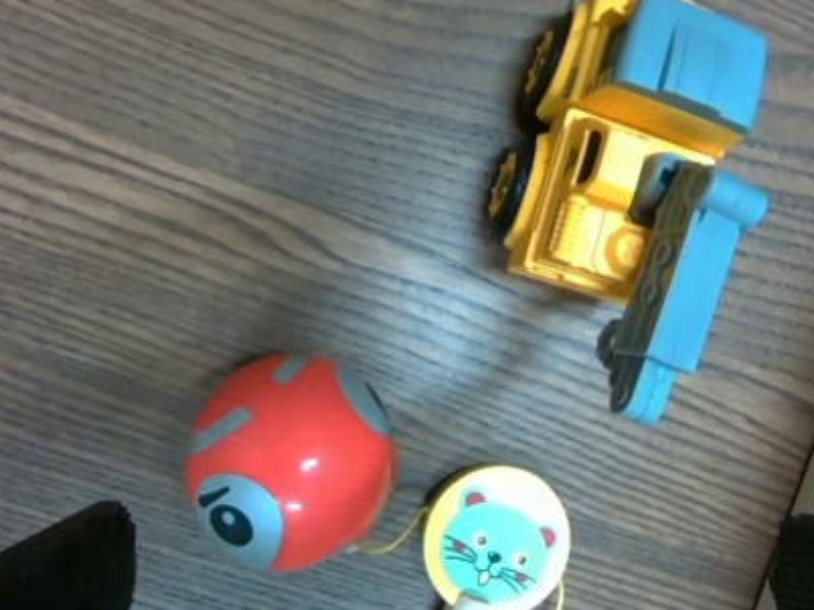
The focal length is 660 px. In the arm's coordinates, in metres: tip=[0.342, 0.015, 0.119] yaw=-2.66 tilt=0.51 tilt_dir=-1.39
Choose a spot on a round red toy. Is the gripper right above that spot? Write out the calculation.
Round red toy: at (290, 444)
Where the gripper would land: (392, 413)
Error right in the picture: about -0.028 m
Error up in the picture: about 0.000 m
Picture right, in the arm's axes = (cos(yaw), sin(yaw)) = (cos(-2.66), sin(-2.66)) = (-0.886, -0.463)
Picture up, in the arm's axes = (-sin(yaw), cos(yaw)) = (0.463, -0.886)
Move = error right * picture right + error up * picture up = -0.028 * (-0.886, -0.463) + 0.000 * (0.463, -0.886) = (0.025, 0.013) m
Goal = tip + move = (0.342, 0.015) + (0.025, 0.013) = (0.367, 0.028) m
Distance to move = sqrt(0.025^2 + 0.013^2) = 0.028 m
Lined up (within 0.02 m)? 0.028 >= 0.02, so no
